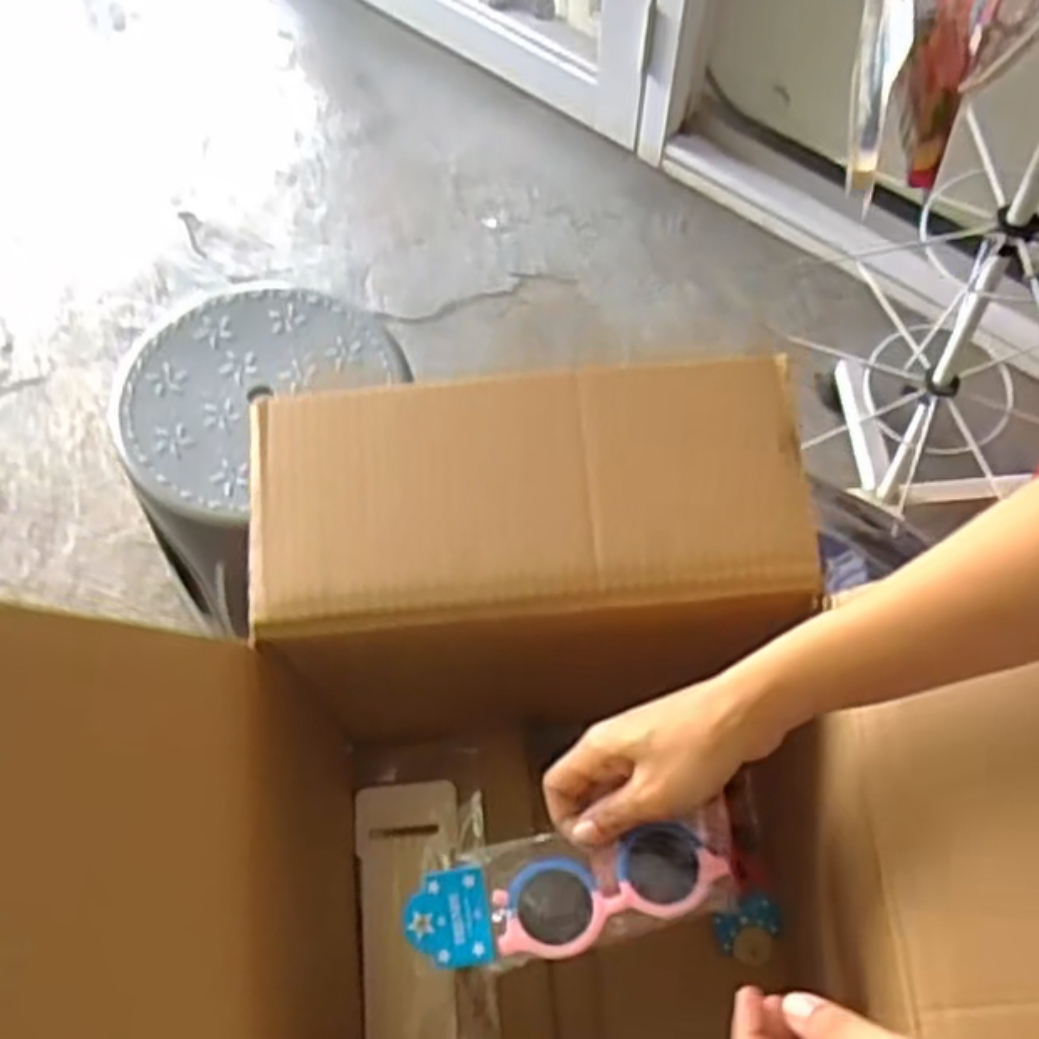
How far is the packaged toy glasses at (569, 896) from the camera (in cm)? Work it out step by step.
Opposite edges: (401, 927), (735, 862)
True size ~ 18.1 cm
Size in pixels = sqrt((735 - 401)**2 + (927 - 862)**2) = 340 px
Focal length ~ 1030 px
Distance = focal length * true size / size in pixels = 1030 * 18.1 / 340 = 54.8 cm
